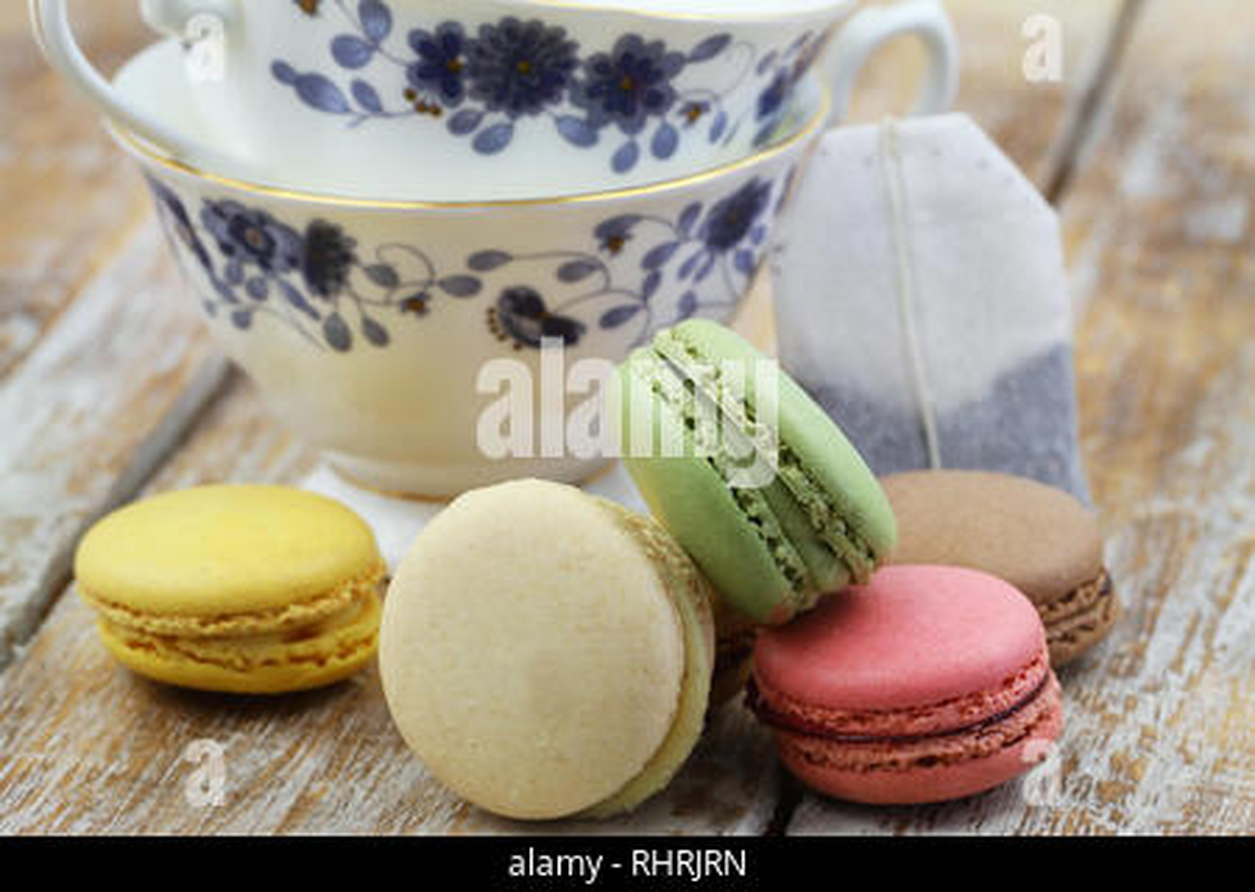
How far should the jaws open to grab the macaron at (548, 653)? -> 1.8 in.
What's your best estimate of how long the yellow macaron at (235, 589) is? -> 1.6 in.
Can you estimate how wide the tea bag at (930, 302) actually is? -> 1.9 in.
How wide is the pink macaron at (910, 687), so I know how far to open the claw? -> 1.5 in.
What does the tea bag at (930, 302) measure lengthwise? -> 2.7 in.
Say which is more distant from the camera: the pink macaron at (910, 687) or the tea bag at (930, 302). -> The tea bag.
